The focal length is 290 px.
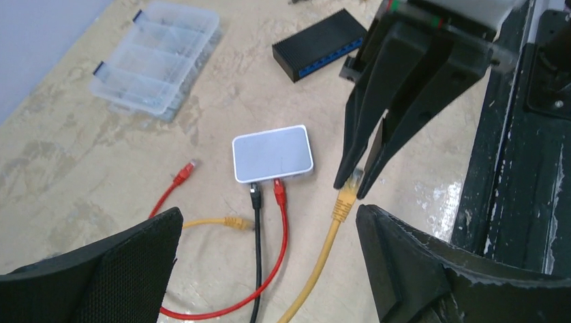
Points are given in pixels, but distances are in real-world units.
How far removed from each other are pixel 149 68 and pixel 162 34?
70 millimetres

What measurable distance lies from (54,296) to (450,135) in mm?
443

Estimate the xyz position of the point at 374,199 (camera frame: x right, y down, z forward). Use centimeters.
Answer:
(11.5, 4.9, 37.6)

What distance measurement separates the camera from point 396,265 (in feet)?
0.325

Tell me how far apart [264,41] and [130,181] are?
311 mm

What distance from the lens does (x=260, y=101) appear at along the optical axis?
1.492ft

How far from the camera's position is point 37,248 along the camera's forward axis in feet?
1.296

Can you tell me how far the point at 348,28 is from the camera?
0.460m

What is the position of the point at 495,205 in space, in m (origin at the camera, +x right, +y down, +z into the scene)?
(0.259, 0.054, 0.354)

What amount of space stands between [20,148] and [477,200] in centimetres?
67.4

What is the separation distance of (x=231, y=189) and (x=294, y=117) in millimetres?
139

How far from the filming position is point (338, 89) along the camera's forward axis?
449 millimetres

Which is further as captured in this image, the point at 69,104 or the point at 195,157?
the point at 69,104

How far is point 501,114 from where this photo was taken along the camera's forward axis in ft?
1.328

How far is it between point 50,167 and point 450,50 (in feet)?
1.760

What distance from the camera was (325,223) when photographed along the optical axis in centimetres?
37.0

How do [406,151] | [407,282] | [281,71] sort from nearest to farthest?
[407,282], [406,151], [281,71]

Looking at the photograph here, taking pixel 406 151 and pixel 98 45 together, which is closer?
pixel 406 151

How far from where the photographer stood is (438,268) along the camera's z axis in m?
0.073

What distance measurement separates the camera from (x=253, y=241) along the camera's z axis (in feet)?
1.214

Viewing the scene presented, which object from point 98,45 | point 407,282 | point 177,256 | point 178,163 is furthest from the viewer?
point 98,45

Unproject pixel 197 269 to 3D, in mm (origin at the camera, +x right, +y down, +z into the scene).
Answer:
(-110, 134, 363)
